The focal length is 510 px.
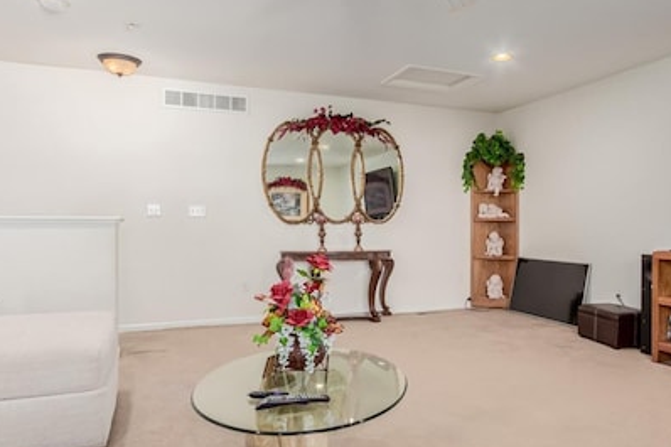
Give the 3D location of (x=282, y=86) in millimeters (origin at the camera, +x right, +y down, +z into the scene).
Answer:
(-524, -1420, 5350)

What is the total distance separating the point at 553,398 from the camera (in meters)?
2.86

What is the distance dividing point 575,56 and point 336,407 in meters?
3.61

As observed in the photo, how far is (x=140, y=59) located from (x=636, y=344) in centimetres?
479

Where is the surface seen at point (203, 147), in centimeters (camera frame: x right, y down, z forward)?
(-129, -77, 529)

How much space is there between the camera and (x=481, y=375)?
3357 millimetres

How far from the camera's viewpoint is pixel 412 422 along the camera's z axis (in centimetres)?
260

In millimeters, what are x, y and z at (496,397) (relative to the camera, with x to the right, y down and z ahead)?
(947, 1009, 2936)

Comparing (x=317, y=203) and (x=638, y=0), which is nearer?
(x=638, y=0)

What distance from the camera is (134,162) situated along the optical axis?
16.8ft

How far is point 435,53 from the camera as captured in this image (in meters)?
4.12

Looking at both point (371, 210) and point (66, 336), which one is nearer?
point (66, 336)

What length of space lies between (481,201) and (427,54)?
7.92 feet

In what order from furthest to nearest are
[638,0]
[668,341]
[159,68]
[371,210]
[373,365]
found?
1. [371,210]
2. [159,68]
3. [668,341]
4. [638,0]
5. [373,365]

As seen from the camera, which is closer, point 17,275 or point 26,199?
point 17,275

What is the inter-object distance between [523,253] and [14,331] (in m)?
4.87

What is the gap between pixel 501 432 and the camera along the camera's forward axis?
2.44m

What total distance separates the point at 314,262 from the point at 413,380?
1541 mm

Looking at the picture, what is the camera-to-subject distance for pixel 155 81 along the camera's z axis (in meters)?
5.15

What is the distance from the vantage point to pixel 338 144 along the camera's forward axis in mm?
5656

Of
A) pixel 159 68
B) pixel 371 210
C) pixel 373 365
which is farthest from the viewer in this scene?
pixel 371 210

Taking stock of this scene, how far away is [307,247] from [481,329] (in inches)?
79.0

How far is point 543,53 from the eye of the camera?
3.98 meters
